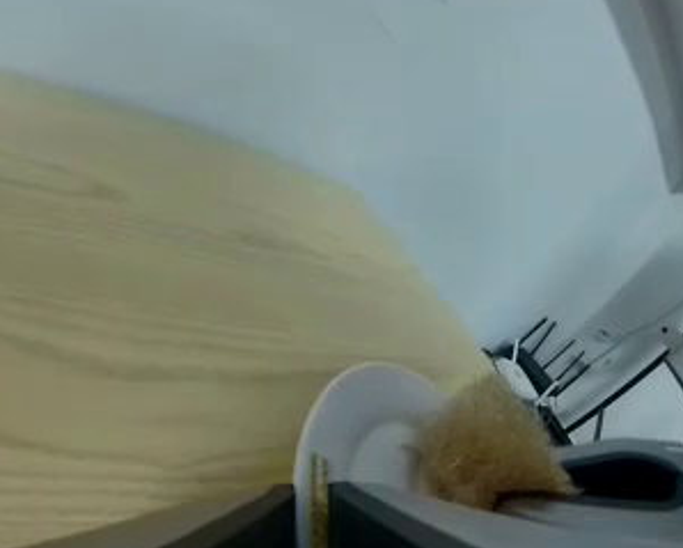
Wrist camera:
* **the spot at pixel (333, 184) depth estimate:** 52.6cm.
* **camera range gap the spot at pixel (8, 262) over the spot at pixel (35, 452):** 4.3cm.
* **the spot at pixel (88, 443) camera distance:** 9.3cm.
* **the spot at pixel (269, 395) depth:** 15.8cm.
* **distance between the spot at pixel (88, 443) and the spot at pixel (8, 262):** 10.3cm.
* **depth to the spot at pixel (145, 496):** 9.2cm.
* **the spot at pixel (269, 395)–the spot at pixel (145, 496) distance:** 7.5cm.
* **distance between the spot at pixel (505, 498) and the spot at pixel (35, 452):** 18.4cm.
